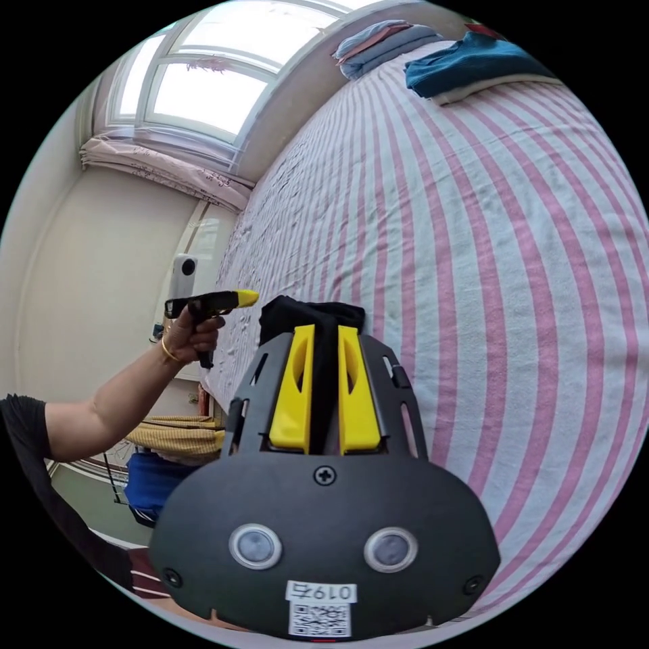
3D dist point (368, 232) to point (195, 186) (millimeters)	3095
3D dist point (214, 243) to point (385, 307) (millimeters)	2937
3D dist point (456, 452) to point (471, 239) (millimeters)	225
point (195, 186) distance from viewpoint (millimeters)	1849
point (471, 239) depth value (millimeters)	158
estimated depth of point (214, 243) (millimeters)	2320
